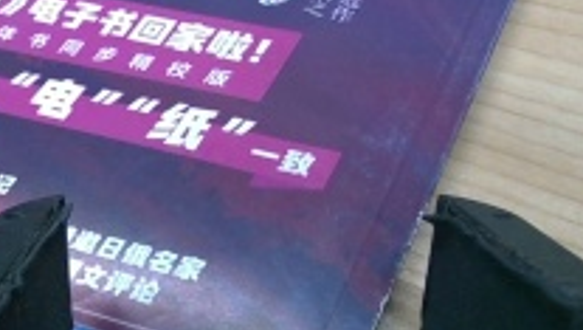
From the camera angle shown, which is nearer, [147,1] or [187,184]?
[187,184]

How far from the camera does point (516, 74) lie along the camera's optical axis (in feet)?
0.500

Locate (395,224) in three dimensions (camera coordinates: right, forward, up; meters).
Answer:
(0.019, 0.121, -0.011)

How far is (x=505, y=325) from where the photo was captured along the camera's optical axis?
79 mm

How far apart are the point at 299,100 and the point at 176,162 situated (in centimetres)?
3.1

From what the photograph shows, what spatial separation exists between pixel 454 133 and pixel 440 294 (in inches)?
1.88

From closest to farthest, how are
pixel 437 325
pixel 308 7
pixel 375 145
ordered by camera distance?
pixel 437 325 → pixel 375 145 → pixel 308 7

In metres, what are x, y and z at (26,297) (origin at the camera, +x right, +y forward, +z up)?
(-0.033, 0.071, -0.016)

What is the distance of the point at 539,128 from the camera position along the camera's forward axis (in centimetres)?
14.4

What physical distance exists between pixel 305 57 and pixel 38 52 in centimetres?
6.6

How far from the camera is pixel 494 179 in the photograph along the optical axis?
0.137m

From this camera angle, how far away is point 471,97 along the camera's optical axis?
0.458ft

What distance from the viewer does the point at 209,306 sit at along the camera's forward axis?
111 mm

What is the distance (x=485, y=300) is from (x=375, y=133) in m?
0.056

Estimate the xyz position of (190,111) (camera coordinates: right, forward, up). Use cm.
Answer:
(-2.3, 13.6, 1.2)

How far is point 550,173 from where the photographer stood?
13.7 centimetres

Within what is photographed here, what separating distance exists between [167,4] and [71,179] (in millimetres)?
55

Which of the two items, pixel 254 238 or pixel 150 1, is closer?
pixel 254 238

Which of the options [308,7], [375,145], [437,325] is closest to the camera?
[437,325]

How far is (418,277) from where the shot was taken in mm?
124

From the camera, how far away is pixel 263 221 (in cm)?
12.1

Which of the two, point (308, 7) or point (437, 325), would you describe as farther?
point (308, 7)
